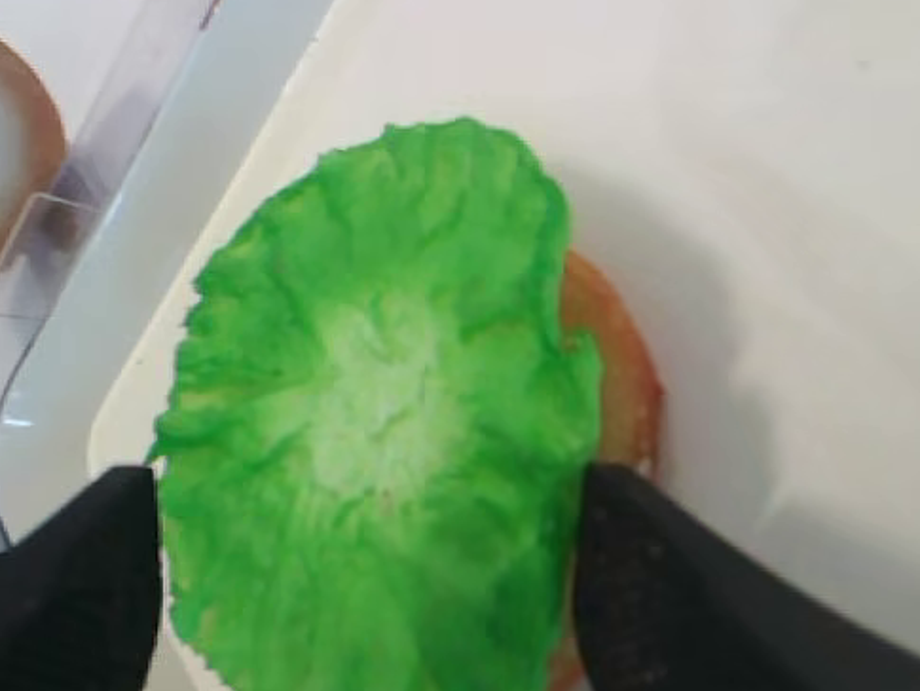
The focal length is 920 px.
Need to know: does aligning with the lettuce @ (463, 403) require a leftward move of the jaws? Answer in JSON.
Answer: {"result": false}
